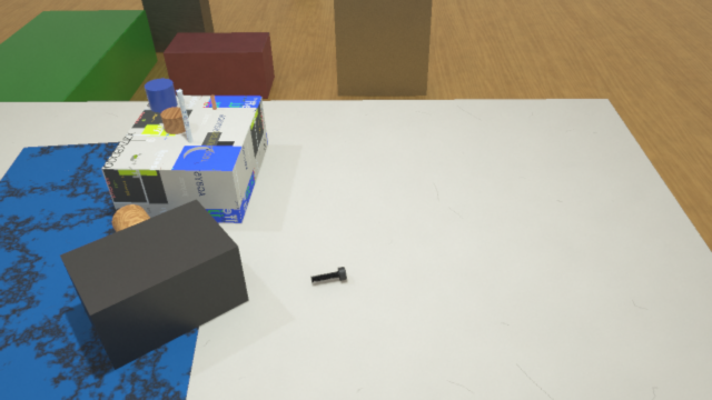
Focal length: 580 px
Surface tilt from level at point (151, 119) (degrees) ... 0
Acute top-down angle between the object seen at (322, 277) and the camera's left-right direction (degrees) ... 14
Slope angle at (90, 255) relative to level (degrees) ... 0
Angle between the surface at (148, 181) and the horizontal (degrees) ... 90
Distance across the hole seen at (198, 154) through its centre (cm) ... 3
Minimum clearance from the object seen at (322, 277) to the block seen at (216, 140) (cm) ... 10
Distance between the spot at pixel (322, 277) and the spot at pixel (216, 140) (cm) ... 17
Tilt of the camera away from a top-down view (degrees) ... 52
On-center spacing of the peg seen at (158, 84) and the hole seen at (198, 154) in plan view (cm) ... 11
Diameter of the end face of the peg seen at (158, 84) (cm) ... 3
